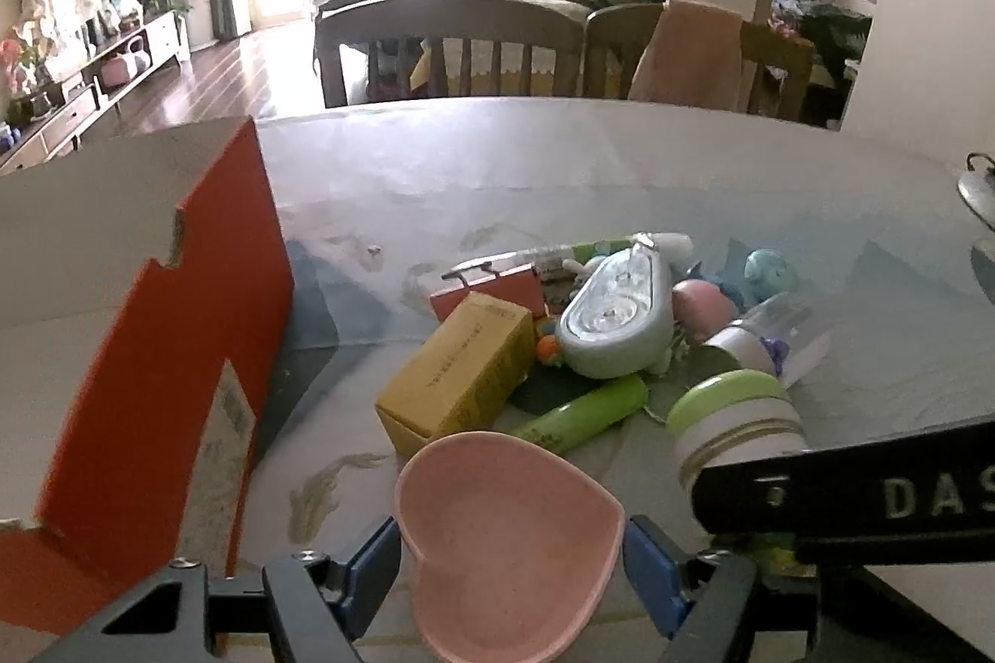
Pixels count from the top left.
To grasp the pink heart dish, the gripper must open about 6.2 centimeters.
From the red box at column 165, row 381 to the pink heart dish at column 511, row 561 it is 12.2 centimeters.
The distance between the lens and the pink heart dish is 15.7 centimeters.
